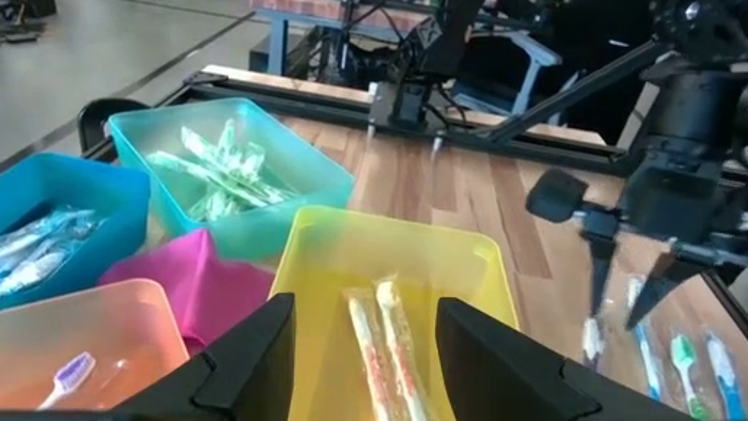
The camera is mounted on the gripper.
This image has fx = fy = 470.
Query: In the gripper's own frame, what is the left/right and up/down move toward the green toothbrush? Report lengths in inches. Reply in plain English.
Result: The sideways and vertical offset from the gripper's axis to the green toothbrush is 12.2 in right and 6.9 in down.
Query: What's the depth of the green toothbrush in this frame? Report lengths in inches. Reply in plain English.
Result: From the viewpoint of this photo, the green toothbrush is 16.5 in away.
